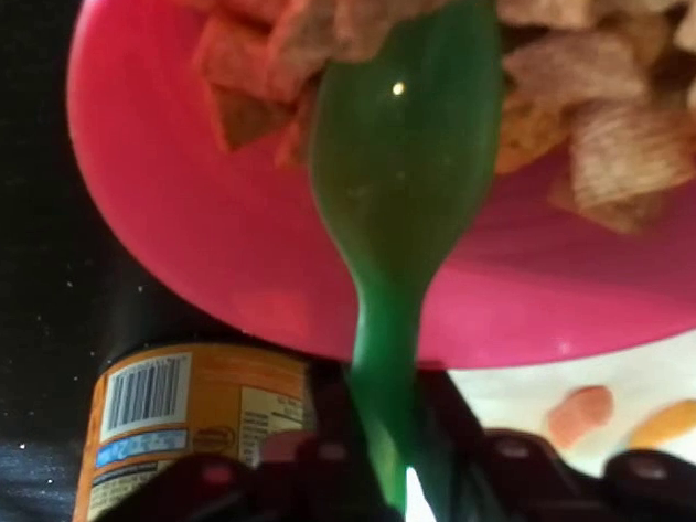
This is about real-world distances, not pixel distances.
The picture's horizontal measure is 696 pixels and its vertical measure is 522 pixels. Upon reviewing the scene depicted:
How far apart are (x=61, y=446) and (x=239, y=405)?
0.110m

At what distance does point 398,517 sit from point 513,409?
0.174 m

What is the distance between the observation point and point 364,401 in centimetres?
14.8

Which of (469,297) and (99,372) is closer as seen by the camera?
(469,297)

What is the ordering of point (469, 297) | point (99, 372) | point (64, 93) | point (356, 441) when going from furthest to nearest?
point (99, 372) > point (469, 297) > point (64, 93) > point (356, 441)

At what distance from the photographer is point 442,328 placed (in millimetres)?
220

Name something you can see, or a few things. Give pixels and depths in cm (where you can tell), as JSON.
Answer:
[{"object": "green spoon", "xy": [398, 146]}, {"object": "pink bowl", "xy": [229, 257]}, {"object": "orange can", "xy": [183, 412], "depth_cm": 22.0}]

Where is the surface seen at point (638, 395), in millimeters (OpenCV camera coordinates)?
(89, 42, 265)

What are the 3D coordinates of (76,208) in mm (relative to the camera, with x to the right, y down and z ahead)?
(-67, -13, 194)

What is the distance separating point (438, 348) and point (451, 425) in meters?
0.085

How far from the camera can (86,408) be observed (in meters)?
0.272

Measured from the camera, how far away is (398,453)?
0.493 feet

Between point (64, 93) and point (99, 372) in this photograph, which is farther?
point (99, 372)

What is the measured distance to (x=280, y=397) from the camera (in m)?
0.232

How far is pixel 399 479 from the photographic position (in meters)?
0.150

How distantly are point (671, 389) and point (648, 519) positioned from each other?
0.153 meters

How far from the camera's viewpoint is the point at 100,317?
0.754 ft

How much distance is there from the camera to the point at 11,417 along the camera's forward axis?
27.7 cm
